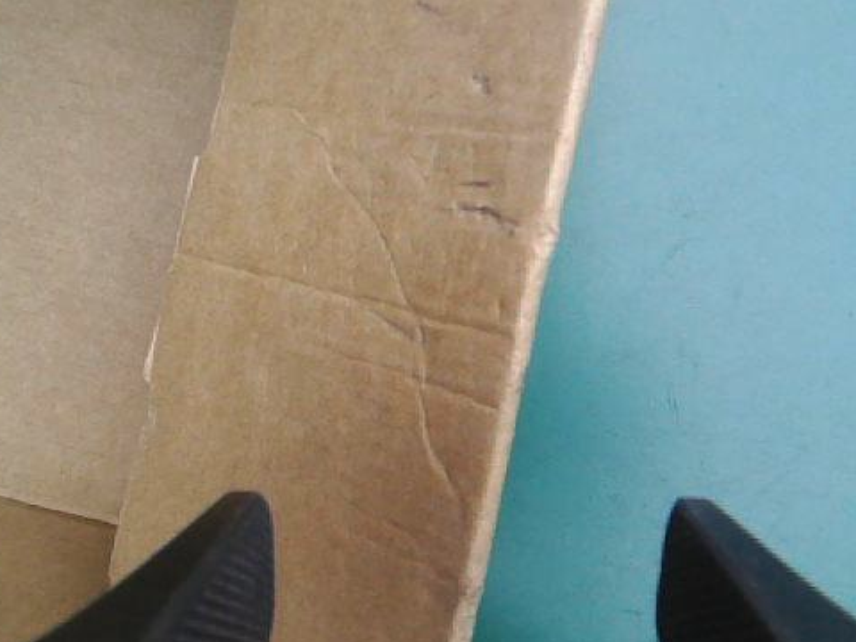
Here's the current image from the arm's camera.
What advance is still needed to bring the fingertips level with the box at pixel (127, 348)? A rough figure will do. Roughly 6 inches ahead of the tips.
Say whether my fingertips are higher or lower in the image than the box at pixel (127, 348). In the image, the fingertips appear lower than the box at pixel (127, 348).
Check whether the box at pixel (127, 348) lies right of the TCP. no
